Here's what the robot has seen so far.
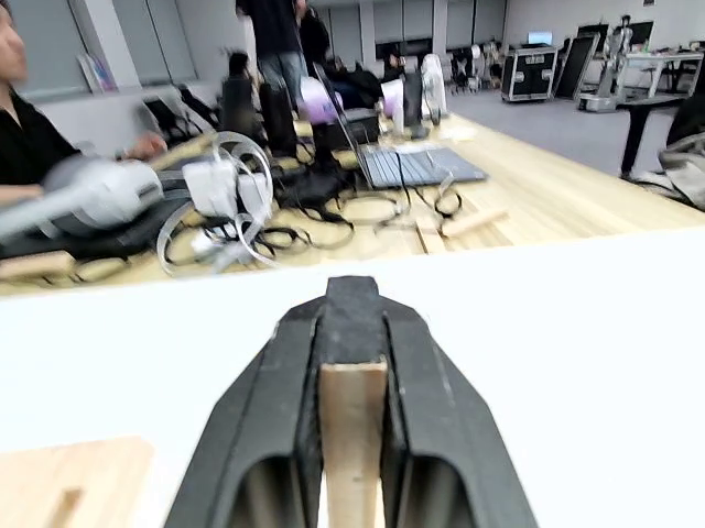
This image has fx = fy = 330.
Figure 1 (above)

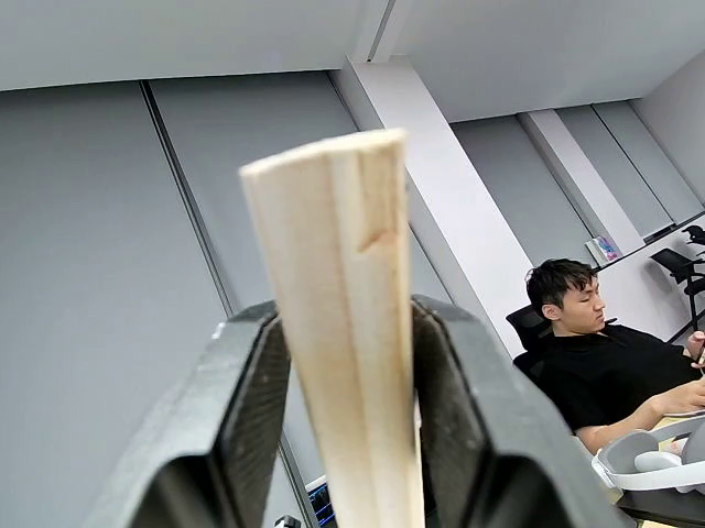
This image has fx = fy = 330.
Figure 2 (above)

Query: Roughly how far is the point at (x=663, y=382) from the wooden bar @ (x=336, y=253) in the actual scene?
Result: ~123.2 cm
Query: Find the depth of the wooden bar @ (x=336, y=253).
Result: ~6.5 cm
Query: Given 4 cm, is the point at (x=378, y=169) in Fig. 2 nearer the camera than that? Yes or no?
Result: No
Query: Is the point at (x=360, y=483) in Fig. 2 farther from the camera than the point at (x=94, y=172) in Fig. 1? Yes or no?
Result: No
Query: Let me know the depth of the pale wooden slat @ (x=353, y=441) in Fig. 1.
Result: ~7.2 cm
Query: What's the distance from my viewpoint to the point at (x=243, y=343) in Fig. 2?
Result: ~7.1 cm
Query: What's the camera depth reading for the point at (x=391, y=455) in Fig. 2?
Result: ~8.5 cm
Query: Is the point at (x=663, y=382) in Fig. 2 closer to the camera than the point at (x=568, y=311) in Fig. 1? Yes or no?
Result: No
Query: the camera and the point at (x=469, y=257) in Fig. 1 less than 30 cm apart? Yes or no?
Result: No
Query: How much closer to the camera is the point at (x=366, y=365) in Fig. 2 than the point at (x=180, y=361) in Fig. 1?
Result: 23.2 cm
